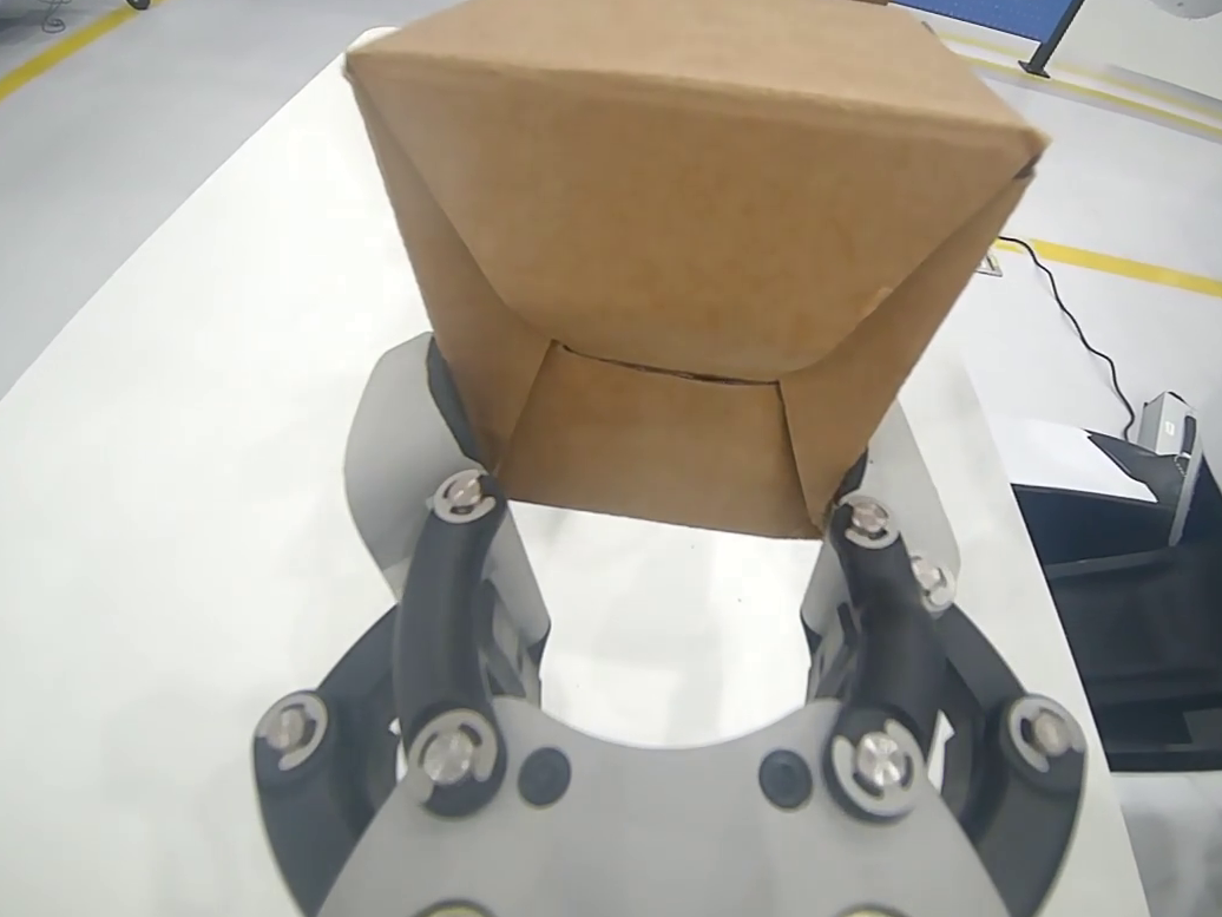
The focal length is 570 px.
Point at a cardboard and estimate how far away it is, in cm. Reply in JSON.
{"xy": [696, 215], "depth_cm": 6.8}
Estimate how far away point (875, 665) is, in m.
0.072
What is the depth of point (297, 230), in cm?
38.8
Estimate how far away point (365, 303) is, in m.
0.360
